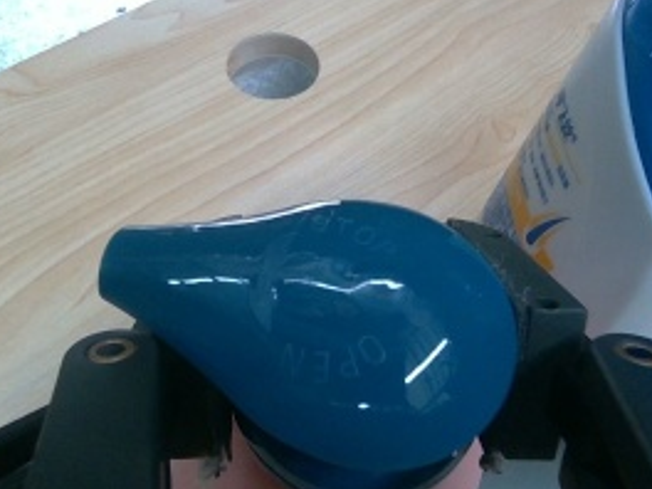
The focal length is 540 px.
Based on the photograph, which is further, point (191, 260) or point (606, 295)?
point (606, 295)

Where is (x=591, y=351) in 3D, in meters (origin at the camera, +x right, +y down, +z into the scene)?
(0.036, 0.015, 0.075)

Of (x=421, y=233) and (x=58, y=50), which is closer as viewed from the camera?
(x=421, y=233)

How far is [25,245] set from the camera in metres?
0.226

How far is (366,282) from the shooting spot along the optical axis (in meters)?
0.071

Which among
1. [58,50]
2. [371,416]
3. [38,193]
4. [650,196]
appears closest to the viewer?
[371,416]

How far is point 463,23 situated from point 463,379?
0.292 metres

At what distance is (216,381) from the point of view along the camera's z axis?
0.244ft

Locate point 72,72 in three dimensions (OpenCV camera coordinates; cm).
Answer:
(-13.5, -9.1, 27.6)

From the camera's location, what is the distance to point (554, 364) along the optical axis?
3.17 inches

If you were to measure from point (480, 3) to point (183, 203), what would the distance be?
0.217 metres

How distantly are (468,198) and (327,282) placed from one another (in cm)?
19.8

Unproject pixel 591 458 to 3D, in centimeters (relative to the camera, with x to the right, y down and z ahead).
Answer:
(3.5, 2.8, 7.3)

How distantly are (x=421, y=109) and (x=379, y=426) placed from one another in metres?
0.236

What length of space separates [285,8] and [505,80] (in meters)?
0.131

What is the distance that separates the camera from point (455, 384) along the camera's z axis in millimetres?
69

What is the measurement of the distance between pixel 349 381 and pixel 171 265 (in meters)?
0.029

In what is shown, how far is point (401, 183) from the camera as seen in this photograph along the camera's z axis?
25.6cm

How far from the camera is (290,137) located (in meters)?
0.265

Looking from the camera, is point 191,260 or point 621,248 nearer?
point 191,260

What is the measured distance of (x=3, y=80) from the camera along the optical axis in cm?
27.1

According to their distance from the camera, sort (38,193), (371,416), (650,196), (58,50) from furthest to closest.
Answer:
(58,50)
(38,193)
(650,196)
(371,416)

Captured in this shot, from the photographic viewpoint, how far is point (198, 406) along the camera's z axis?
0.264 ft
